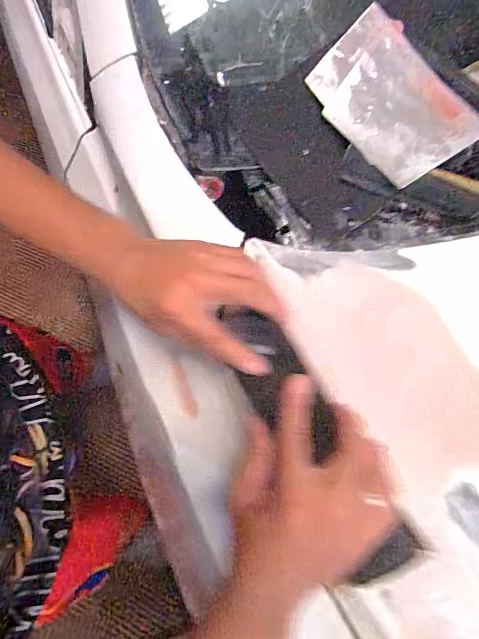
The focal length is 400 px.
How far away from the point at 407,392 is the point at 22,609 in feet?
1.314

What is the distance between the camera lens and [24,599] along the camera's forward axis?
1.282 ft

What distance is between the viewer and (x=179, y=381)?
466 mm

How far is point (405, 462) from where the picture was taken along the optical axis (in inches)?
15.31

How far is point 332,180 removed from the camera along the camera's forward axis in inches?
16.37

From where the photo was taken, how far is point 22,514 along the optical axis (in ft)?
1.209

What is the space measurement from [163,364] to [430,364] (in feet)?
0.888

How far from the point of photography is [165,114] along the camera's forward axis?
1.311 feet

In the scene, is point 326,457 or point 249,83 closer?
point 326,457

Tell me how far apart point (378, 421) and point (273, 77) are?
353mm

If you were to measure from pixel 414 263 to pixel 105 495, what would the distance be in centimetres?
44.7

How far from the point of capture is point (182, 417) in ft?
1.547

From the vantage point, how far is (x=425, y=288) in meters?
0.402

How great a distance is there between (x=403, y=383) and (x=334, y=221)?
0.165 meters

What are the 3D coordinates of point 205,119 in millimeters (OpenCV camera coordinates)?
(-36, -216, 403)

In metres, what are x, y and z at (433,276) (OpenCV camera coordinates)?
(0.183, -0.044, 0.404)

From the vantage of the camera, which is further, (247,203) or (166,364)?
(166,364)

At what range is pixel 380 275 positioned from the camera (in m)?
0.401

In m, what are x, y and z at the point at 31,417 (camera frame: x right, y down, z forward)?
(-0.207, 0.095, 0.395)

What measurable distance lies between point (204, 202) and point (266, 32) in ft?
0.639

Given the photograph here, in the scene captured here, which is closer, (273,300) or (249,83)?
(273,300)
